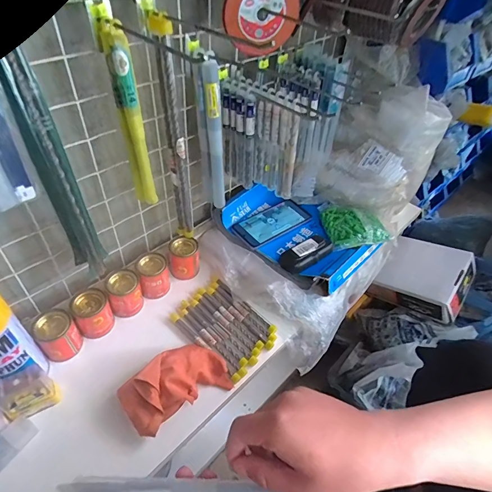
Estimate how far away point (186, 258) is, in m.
0.64
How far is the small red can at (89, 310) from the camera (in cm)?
56.3
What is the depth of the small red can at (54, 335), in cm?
53.4
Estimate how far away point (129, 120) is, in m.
0.45
